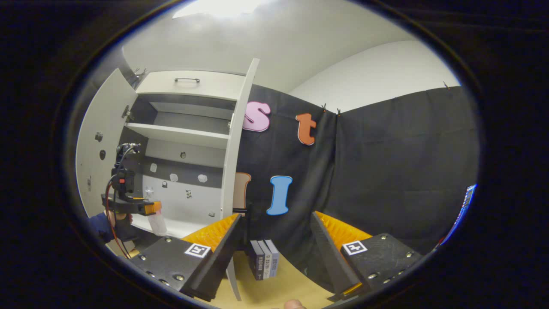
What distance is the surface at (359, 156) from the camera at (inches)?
It's roughly 31.9 inches from the lens.
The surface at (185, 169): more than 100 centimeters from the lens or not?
no
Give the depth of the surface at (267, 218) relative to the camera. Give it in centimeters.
Somewhere near 81.7 centimeters.
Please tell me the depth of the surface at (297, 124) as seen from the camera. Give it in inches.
Approximately 36.7 inches.
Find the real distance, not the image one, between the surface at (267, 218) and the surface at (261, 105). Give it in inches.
Just about 33.3 inches.
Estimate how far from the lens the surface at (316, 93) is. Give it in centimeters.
Depth: 143.0 centimeters.
